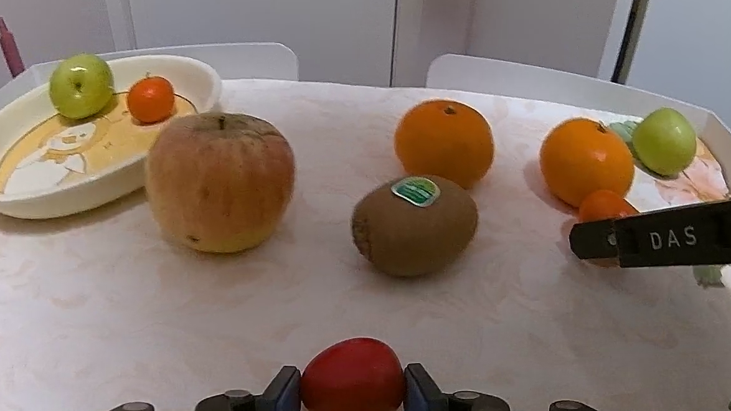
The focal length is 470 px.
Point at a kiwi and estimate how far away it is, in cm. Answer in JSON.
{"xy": [416, 235], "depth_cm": 19.4}
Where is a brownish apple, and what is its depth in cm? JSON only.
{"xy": [220, 172], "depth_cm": 18.0}
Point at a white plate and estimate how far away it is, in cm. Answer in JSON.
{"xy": [84, 164], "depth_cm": 26.9}
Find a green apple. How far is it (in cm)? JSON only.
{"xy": [81, 85], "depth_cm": 28.5}
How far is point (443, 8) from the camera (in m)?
1.038
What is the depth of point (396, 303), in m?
0.204
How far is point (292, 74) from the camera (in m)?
0.348
